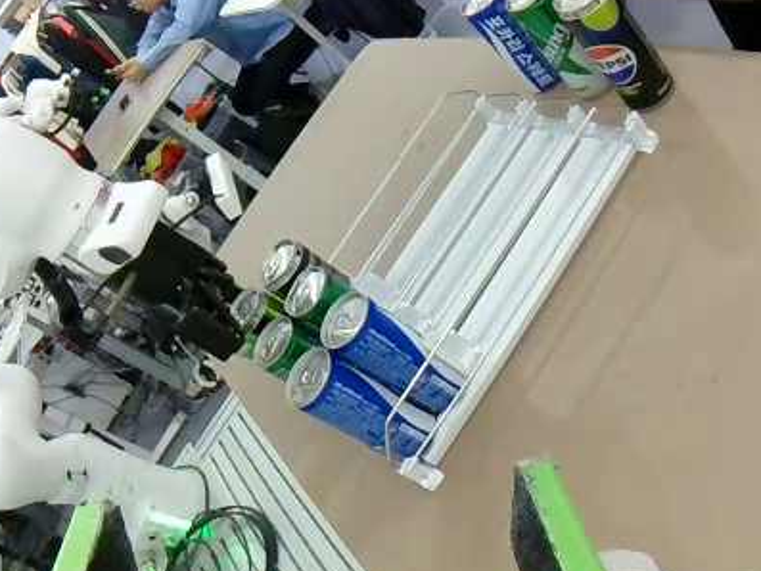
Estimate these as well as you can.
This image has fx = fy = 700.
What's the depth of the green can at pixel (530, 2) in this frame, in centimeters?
Its depth is about 62.8 cm.

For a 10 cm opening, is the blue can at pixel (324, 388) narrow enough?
yes

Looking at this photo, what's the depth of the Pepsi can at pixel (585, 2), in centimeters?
Looks like 54.6 cm.

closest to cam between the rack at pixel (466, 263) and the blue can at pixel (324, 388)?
The blue can sits closer.

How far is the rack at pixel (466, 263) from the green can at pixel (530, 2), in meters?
Roughly 0.270 m.

